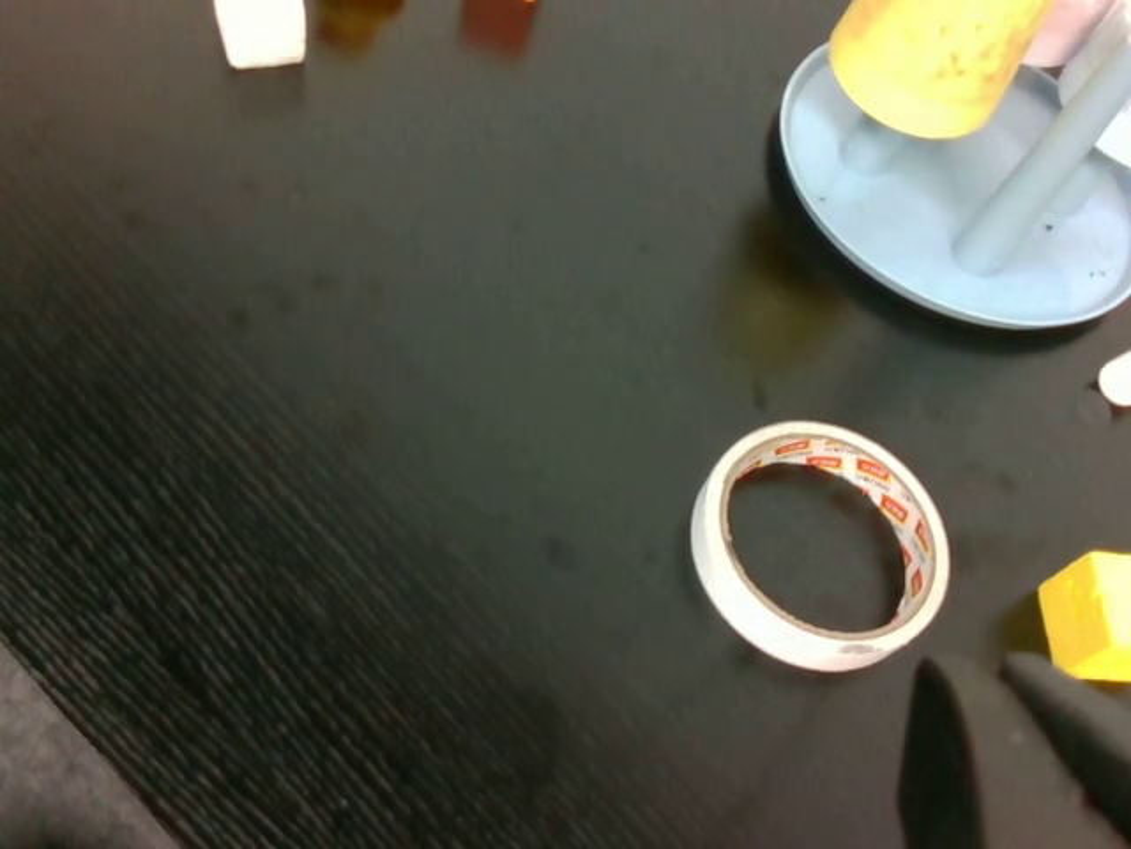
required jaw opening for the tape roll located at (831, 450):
8.7 centimeters
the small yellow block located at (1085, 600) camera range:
37.3 centimeters
